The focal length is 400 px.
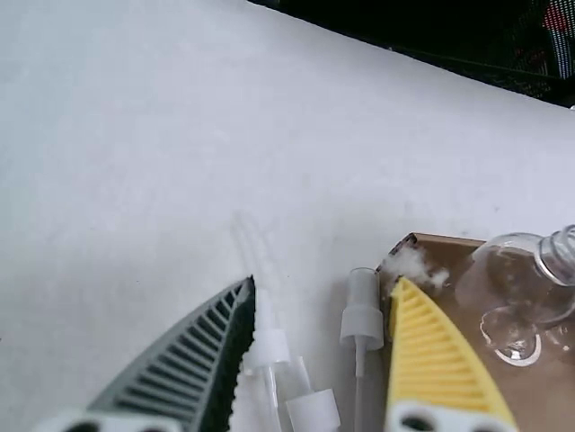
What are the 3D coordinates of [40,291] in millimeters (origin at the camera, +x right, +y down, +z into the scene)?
(-119, 36, 196)

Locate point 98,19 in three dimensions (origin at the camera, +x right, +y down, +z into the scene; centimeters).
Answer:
(-14.6, -15.2, 31.4)

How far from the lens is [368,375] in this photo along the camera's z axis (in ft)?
0.674

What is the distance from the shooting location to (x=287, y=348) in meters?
0.203

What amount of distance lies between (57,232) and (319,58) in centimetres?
24.7

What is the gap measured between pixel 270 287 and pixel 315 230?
49mm

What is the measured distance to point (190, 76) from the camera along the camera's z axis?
301 mm

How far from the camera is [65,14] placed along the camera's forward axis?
1.012ft

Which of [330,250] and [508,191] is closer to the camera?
[330,250]

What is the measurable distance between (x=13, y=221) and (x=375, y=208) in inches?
8.27

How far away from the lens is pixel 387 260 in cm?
21.1

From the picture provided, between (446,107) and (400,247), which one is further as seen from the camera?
(446,107)

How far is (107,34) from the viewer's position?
306 millimetres

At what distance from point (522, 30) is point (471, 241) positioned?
442mm

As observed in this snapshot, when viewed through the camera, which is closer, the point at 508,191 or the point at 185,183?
the point at 185,183

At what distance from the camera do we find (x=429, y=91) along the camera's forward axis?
1.170ft

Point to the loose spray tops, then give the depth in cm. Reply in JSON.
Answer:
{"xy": [361, 315], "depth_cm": 20.0}

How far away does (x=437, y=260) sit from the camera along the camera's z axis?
19.2cm
